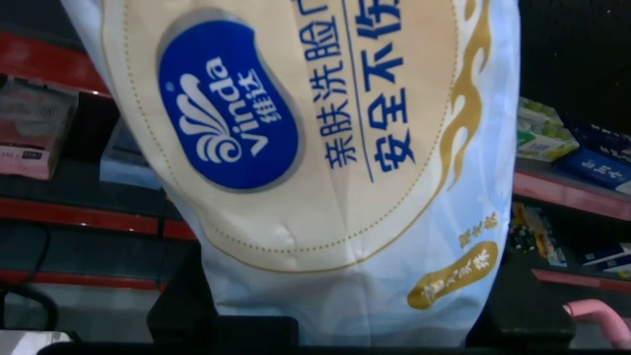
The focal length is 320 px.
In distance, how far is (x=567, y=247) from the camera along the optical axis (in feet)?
3.646

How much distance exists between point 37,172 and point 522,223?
1317 mm

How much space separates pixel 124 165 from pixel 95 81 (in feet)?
1.238

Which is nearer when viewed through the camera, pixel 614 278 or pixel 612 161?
pixel 612 161

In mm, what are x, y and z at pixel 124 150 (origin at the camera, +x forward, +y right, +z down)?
(649, -391, -58)

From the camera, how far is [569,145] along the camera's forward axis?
1.632ft

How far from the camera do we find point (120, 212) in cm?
64.3

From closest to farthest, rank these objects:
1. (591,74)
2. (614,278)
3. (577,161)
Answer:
(577,161), (591,74), (614,278)

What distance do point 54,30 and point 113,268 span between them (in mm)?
817

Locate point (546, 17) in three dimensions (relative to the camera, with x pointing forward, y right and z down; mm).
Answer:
(601, 437, -307)

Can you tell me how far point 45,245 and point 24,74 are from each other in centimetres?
78.6

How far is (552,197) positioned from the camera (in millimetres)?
544

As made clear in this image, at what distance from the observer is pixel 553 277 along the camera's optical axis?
104.1 centimetres

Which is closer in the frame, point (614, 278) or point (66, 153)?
point (66, 153)

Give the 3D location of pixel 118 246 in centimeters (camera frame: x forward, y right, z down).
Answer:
(94.2, -58.5, 19.9)

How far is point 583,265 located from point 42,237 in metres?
1.703

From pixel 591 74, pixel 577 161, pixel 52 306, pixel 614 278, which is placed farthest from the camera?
pixel 614 278

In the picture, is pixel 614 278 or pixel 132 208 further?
pixel 614 278

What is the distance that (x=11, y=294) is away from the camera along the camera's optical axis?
869mm

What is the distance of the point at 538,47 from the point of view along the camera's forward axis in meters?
0.651

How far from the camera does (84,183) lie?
2.079ft

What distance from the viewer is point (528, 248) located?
1.035m

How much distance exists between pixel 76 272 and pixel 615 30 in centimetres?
138.8
